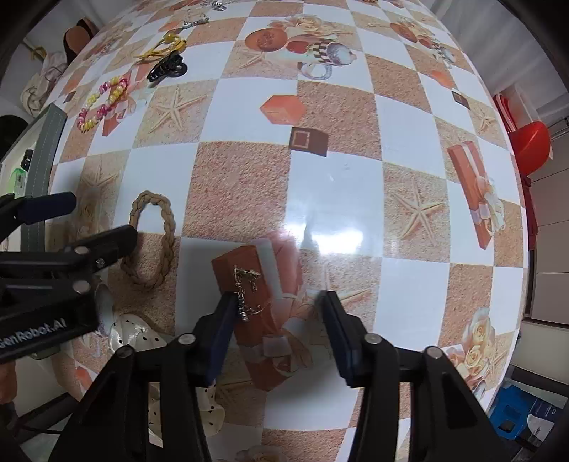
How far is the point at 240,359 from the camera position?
0.12 m

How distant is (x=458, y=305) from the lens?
0.12 meters

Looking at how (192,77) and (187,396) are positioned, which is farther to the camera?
(192,77)

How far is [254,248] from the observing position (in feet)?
0.42

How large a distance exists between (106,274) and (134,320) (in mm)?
49

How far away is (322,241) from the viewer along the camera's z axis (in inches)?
5.00

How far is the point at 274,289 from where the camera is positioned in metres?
0.12

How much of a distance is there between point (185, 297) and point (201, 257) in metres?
0.03

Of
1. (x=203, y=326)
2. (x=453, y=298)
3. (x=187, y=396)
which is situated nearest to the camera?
(x=187, y=396)

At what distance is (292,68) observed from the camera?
0.455 ft

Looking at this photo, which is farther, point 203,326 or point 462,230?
point 462,230

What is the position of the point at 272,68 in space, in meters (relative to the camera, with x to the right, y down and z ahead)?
(-0.005, -0.143, 0.138)

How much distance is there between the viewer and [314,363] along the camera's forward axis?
4.74 inches

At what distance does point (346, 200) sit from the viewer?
0.13 meters

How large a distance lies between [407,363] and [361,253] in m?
0.07

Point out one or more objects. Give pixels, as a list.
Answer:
- small gold chain earring (241,301)

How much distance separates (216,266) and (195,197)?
0.04m

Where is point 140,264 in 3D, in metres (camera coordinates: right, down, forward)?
(-0.093, 0.015, 0.126)
